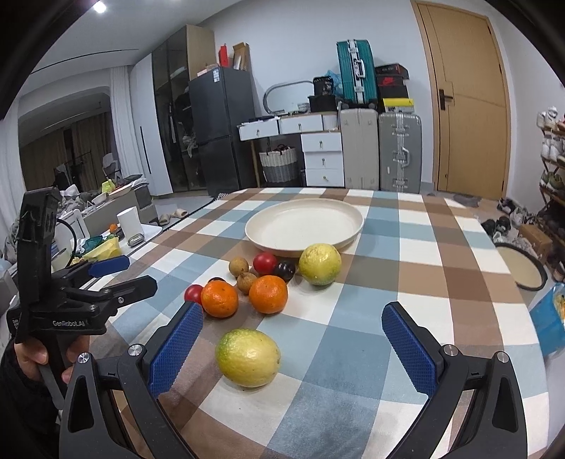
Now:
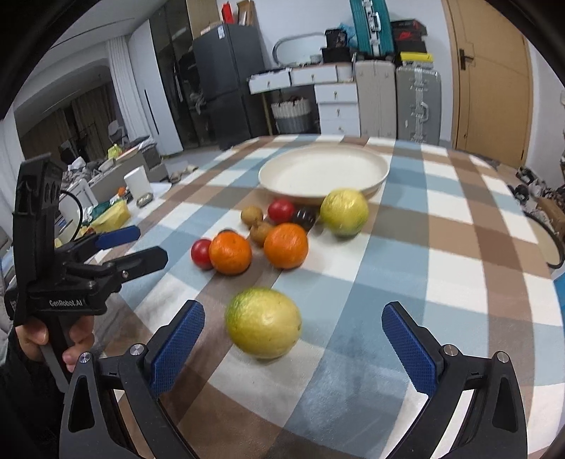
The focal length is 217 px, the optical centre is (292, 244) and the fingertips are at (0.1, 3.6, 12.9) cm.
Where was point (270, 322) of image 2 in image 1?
[254, 355]
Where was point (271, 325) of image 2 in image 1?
[254, 358]
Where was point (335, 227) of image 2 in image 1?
[312, 278]
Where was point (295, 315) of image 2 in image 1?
[275, 351]
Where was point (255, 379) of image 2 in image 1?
[241, 405]
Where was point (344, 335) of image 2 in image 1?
[319, 370]
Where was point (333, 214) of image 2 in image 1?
[310, 266]
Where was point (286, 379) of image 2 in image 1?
[268, 405]
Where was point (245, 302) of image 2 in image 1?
[233, 339]
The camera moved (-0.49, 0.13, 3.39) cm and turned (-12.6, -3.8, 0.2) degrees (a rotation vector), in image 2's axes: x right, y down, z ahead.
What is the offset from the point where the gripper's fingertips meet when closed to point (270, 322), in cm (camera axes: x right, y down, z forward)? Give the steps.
In image 1: (254, 355)
Lens distortion: too large to triangulate
Estimated depth ≈ 13.0 cm
Right of the camera ≈ -1.4 cm
Down from the camera ≈ 4.9 cm
From the fingertips = (right, down, depth) - fingertips = (-1.4, 4.9, 13.0) - (0.1, 3.6, 12.9) = (-1.5, 1.3, 0.1) cm
Would closing now pinch that exact spot? maybe
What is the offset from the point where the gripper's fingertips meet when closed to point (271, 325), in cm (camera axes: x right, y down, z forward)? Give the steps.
In image 1: (254, 358)
Lens distortion: too large to triangulate
Estimated depth ≈ 13.0 cm
Right of the camera ≈ -1.3 cm
Down from the camera ≈ 5.1 cm
From the fingertips = (right, down, depth) - fingertips = (-1.3, 5.1, 13.0) - (0.1, 3.6, 12.9) = (-1.4, 1.5, 0.1) cm
Would closing now pinch that exact spot? maybe
